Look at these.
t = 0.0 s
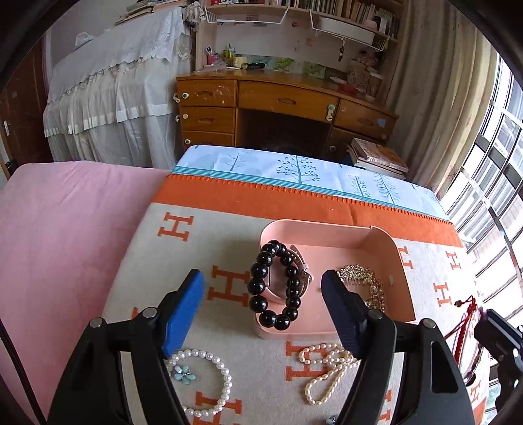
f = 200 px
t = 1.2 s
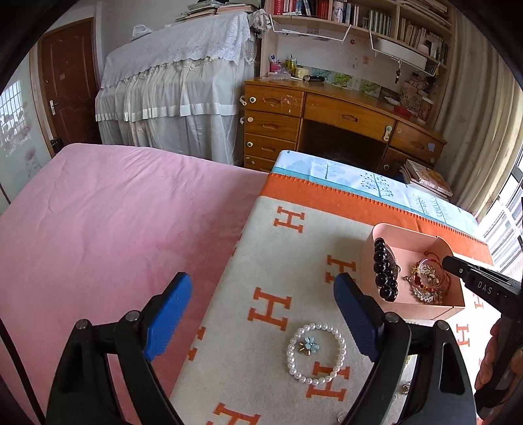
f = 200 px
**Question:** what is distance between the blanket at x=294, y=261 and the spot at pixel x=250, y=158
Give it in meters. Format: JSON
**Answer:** {"estimate_m": 1.116}

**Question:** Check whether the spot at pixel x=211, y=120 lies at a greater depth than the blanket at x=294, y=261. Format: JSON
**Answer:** {"estimate": true}

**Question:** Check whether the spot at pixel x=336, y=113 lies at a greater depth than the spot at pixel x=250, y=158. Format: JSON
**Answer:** {"estimate": false}

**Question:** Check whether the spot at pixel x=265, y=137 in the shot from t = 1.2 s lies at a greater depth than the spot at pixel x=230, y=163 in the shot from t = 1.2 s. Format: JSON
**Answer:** {"estimate": false}

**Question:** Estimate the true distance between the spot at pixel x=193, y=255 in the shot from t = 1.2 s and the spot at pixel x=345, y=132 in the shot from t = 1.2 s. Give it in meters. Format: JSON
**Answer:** {"estimate_m": 1.243}

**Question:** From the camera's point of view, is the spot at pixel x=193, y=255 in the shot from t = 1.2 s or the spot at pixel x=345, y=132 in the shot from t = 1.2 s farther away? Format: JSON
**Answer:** {"estimate": "spot at pixel x=345, y=132 in the shot from t = 1.2 s"}

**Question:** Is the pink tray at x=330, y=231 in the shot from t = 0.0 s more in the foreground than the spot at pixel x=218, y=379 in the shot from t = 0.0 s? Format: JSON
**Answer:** {"estimate": false}

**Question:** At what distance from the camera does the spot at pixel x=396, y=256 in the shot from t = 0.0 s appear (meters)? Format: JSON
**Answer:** {"estimate_m": 0.210}

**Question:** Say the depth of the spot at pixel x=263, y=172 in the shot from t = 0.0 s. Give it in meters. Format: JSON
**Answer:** {"estimate_m": 0.368}

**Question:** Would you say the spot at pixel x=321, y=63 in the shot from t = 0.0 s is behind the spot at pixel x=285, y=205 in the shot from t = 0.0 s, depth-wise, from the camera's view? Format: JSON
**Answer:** {"estimate": true}

